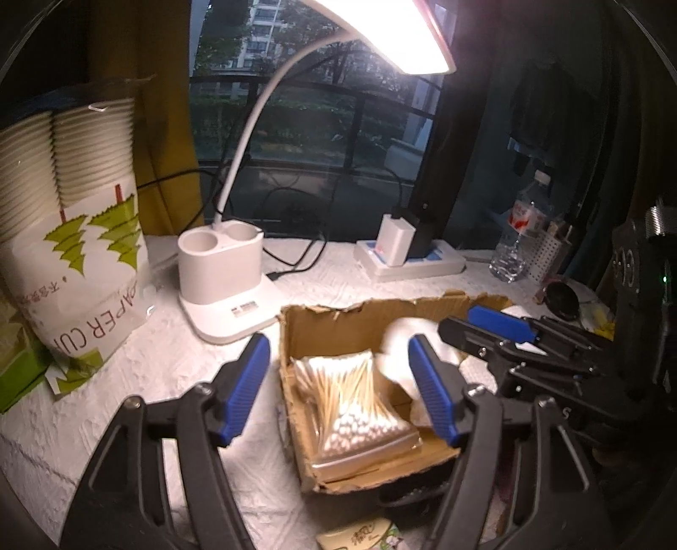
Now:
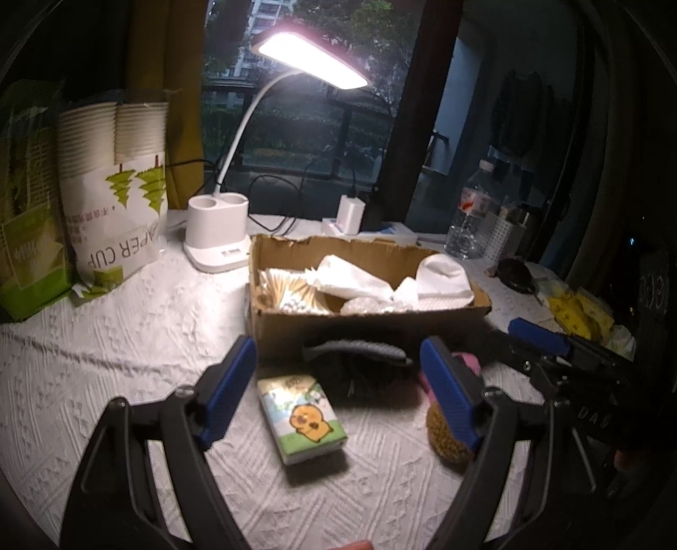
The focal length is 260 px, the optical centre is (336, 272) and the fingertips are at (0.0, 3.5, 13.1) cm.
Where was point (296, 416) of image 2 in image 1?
out of view
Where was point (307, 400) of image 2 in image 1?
[383, 548]
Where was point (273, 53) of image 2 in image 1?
out of view
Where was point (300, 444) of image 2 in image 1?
out of view
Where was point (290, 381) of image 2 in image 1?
[360, 532]
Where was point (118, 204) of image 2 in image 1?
[70, 272]
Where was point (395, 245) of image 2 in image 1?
[466, 297]
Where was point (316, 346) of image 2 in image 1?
[396, 500]
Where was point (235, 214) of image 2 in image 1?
[245, 255]
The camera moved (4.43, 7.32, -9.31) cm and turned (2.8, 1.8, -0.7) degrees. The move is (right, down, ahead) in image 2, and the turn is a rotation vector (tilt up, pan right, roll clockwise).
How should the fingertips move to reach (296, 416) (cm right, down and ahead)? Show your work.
Match in image 1: out of view, so can't triangulate
Depth by eye ≈ 15.3 cm
Right of the camera ≈ -2.7 cm
Down from the camera ≈ 9.6 cm
From the fingertips = (right, down, depth) - fingertips = (-2.7, 9.6, 15.3) - (0.0, 3.5, 13.1) = (-2.7, 6.1, 2.2) cm
Between the fingers? no
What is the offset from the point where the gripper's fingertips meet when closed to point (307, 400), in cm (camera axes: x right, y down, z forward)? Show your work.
Match in image 1: (383, 548)
Lens distortion: too large to triangulate
Depth by eye ≈ 16.8 cm
Right of the camera ≈ -2.1 cm
Down from the camera ≈ 9.0 cm
From the fingertips = (right, down, depth) - fingertips = (-2.1, 9.0, 16.8) - (0.0, 3.5, 13.1) = (-2.1, 5.5, 3.7) cm
Between the fingers? no
